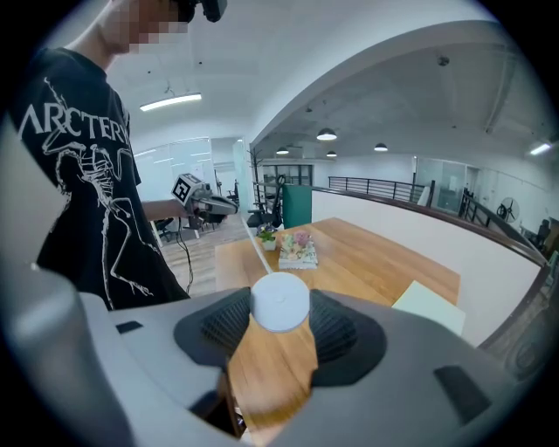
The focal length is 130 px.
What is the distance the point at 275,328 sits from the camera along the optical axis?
0.097 meters

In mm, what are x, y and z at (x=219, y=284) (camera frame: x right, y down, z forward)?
(-256, 248, 494)

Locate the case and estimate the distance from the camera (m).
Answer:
(281, 303), 0.105 m

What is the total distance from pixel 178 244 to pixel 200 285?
61.18 inches

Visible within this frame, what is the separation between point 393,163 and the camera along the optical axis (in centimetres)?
445.9

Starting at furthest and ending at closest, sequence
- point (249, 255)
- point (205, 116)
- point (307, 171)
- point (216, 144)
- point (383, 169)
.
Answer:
1. point (307, 171)
2. point (383, 169)
3. point (216, 144)
4. point (205, 116)
5. point (249, 255)

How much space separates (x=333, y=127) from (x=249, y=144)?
3.869m

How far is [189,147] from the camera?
269.0 centimetres

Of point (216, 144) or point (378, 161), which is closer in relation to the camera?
point (216, 144)

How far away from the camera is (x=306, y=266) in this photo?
0.564 metres

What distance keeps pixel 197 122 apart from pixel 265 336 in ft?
13.954

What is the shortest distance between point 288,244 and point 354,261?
334mm

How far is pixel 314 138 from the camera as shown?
18.410 feet

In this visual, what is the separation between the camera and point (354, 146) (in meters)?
5.319

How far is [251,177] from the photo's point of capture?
3.606 meters

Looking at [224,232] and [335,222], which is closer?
[335,222]

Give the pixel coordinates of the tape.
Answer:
(257, 247)

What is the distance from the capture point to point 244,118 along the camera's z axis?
2.941 meters

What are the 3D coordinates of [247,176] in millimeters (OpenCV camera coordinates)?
(-945, -1365, 3550)
